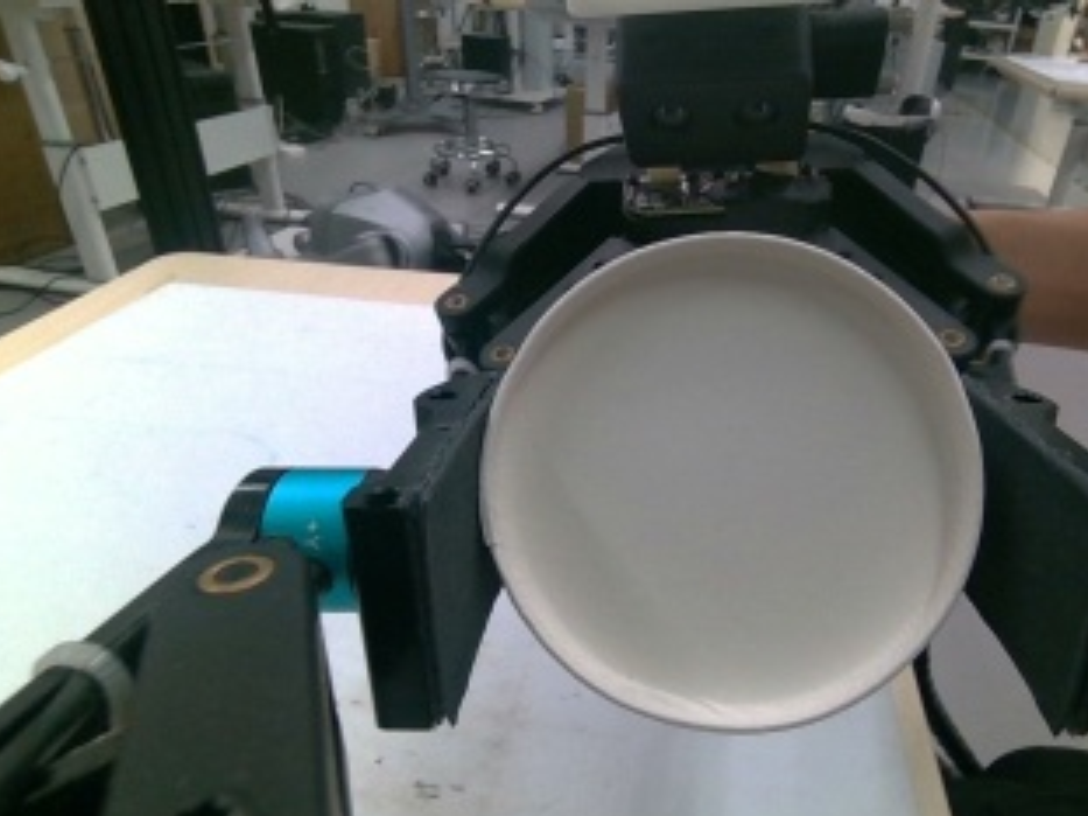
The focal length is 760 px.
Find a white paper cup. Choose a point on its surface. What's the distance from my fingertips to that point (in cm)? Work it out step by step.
Where the fingertips would meet: pixel (727, 462), depth ≈ 11.2 cm
White paper cup: pixel (732, 457), depth ≈ 8.3 cm
Ahead = object depth − fingertip depth = 8.3 − 11.2 = -2.9 cm
Right of the fingertips ≈ -0.2 cm
Down from the fingertips ≈ -0.2 cm
Straight-line distance = √(ahead² + right² + down²) = √((-2.9)² + (-0.2)² + (-0.2)²) = 2.9 cm
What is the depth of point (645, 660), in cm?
8.0
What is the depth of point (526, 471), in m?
0.083
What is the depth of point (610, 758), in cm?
26.2
